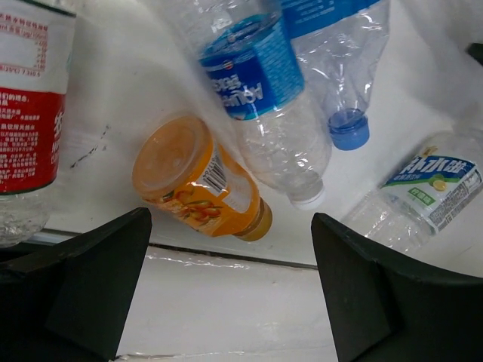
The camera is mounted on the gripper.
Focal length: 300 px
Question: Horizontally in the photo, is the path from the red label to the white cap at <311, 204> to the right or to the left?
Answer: right

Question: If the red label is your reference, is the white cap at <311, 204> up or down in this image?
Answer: down

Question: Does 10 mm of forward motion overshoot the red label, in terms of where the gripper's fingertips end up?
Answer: no

